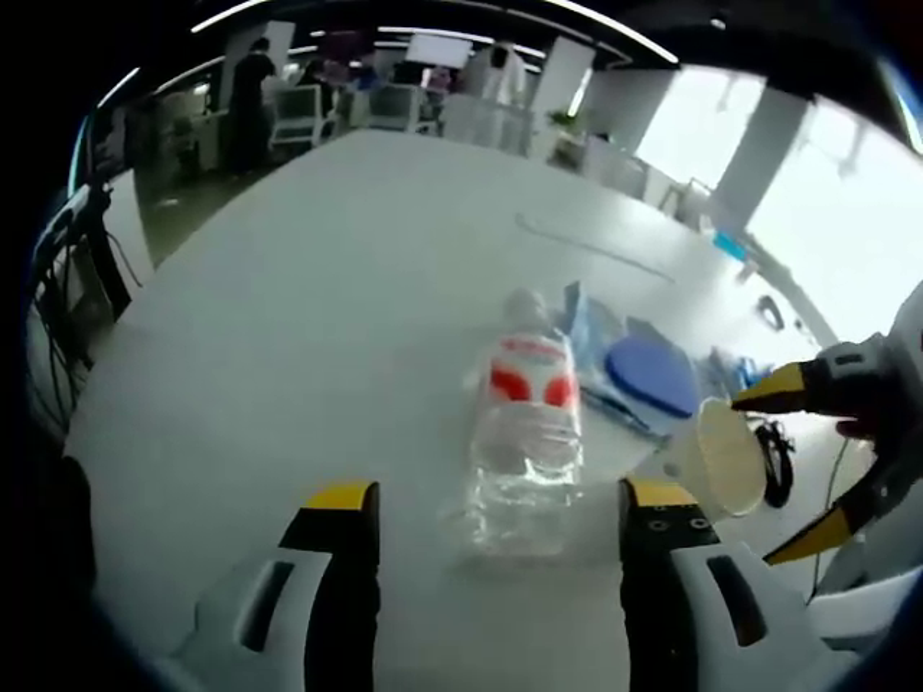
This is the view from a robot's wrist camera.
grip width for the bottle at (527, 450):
4.9cm
